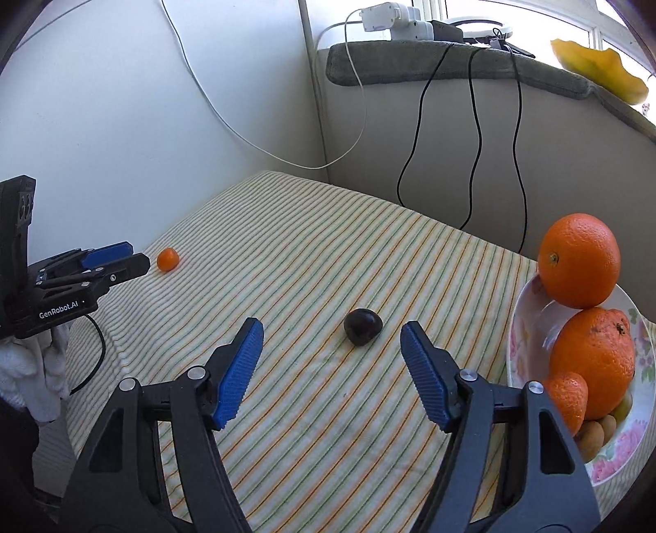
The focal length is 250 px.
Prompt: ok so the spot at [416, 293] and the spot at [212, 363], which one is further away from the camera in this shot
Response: The spot at [416, 293].

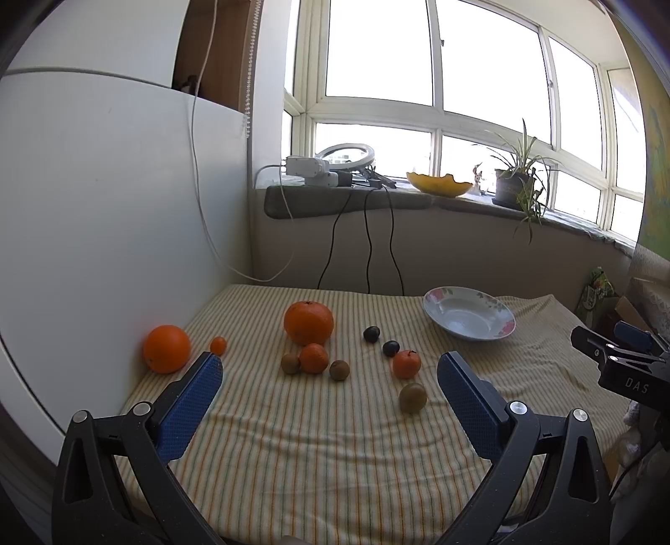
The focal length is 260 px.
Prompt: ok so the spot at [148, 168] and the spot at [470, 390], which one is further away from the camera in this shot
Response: The spot at [148, 168].

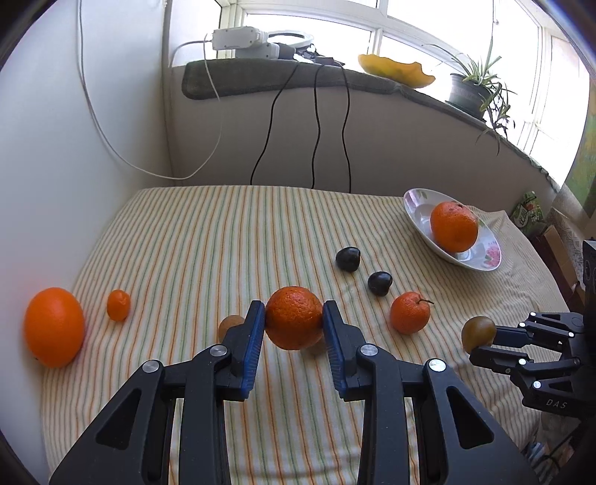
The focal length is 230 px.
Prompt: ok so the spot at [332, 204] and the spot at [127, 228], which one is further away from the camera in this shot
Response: The spot at [332, 204].

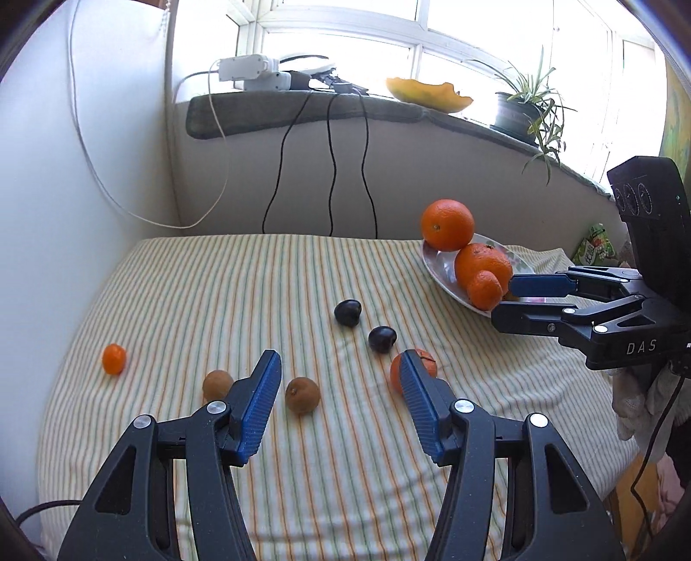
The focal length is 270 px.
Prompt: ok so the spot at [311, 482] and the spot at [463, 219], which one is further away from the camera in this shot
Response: The spot at [463, 219].

